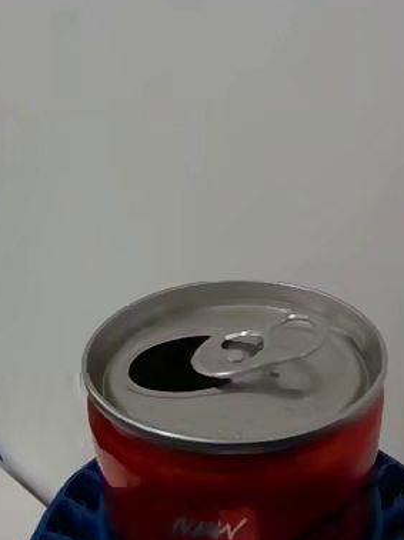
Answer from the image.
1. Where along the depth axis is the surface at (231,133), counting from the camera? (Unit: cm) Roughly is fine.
22 centimetres
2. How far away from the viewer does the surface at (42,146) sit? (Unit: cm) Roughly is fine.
33 centimetres
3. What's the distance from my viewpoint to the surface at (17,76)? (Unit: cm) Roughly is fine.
32 centimetres
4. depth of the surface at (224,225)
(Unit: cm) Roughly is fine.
24 centimetres
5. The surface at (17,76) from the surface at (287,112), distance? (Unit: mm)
188 millimetres
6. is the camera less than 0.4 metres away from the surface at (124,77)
Yes
